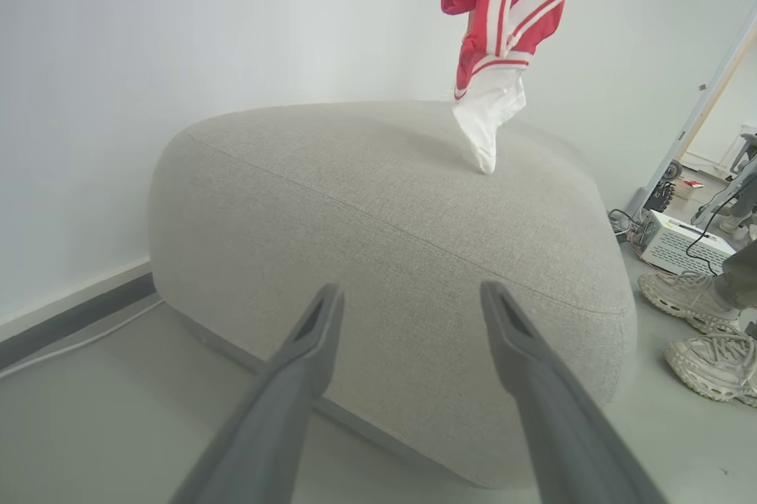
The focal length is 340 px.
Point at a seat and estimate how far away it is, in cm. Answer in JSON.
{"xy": [390, 223], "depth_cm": 30.7}
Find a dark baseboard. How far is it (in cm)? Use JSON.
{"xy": [52, 330], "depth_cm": 45.7}
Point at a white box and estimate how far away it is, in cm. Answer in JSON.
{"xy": [680, 241], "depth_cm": 122.6}
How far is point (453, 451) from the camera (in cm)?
33.7
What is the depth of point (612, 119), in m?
1.347
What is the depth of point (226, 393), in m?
0.479
